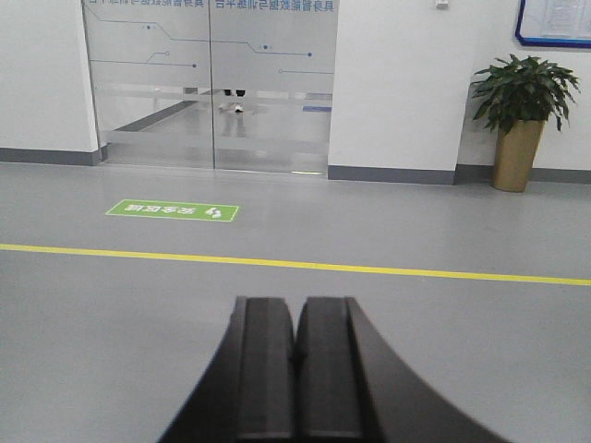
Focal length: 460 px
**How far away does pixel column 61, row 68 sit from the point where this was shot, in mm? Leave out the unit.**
3325

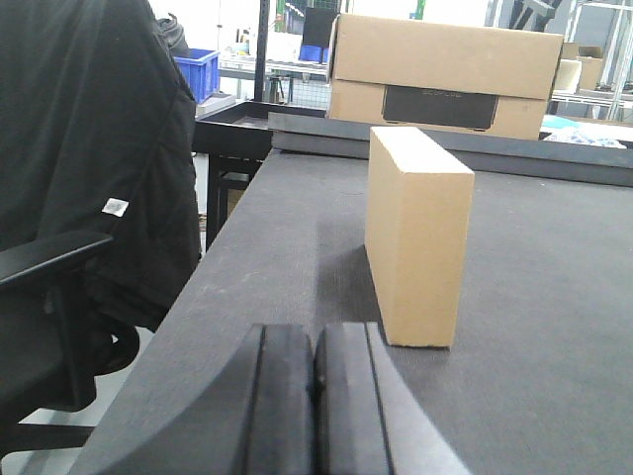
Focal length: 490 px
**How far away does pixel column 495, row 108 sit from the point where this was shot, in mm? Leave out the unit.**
1080

